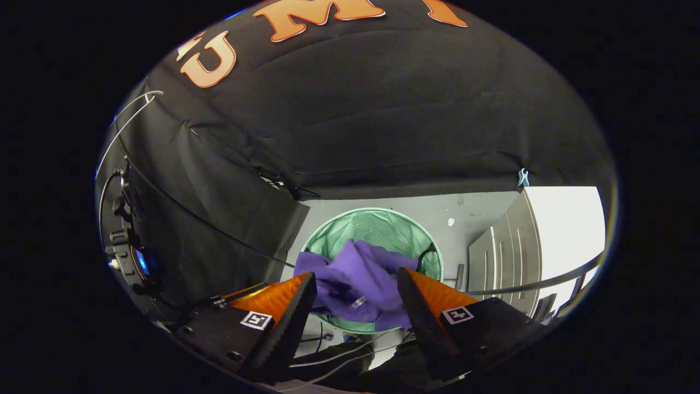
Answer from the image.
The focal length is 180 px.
**Range to point (315, 115)?
1: 61 cm
2: 41 cm
3: 28 cm
4: 19 cm**
1: 61 cm

**Range to point (479, 144)?
1: 27 cm
2: 13 cm
3: 58 cm
4: 6 cm**
3: 58 cm

**Quick one: depth of point (498, 196)?
1: 71 cm
2: 105 cm**
1: 71 cm

**Find out if point (373, 104) is farther than 100 cm from the camera
1: No
2: Yes**
1: No

**point (245, 238) further than 200 cm from cam
1: No
2: Yes**
1: No

**Checking: how far is point (369, 101) from my camera right now?
1: 30 cm
2: 161 cm
3: 92 cm
4: 53 cm**
4: 53 cm

**Kindly provide the distance between point (498, 196) and point (245, 238).
1: 147 cm
2: 97 cm
3: 222 cm
4: 64 cm**
1: 147 cm

**what is distance between point (479, 144) and point (315, 115)
1: 143 cm
2: 203 cm
3: 101 cm
4: 71 cm**
4: 71 cm

